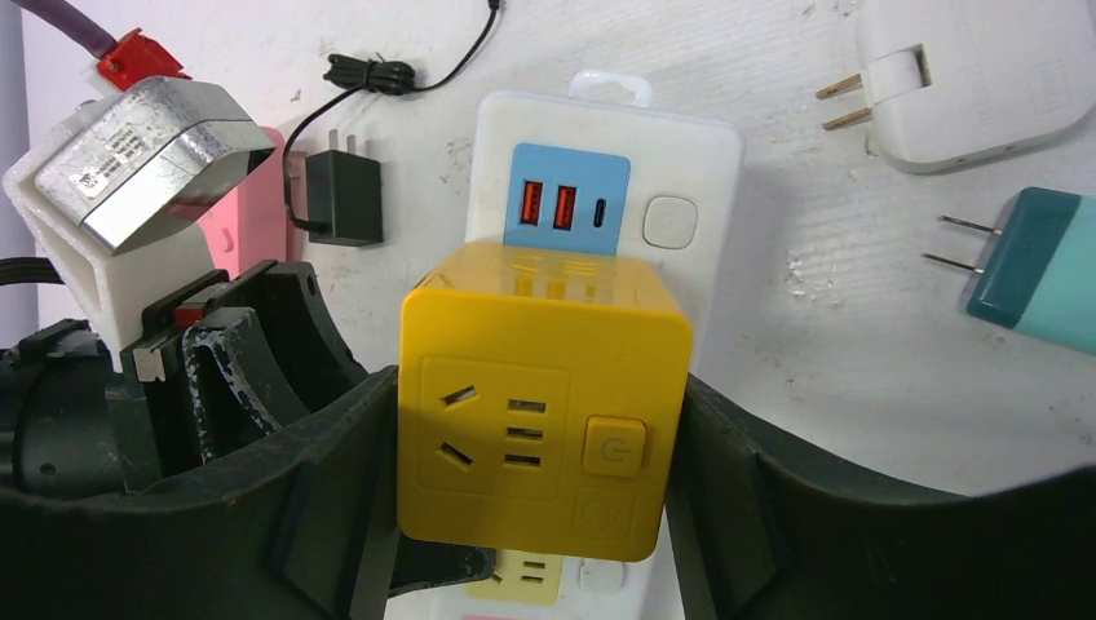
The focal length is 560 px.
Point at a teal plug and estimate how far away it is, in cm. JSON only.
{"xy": [1033, 296], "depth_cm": 15.9}
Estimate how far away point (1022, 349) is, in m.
0.181
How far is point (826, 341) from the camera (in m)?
0.210
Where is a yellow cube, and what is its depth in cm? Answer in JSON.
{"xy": [546, 335], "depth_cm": 10.5}
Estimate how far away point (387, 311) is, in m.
0.328
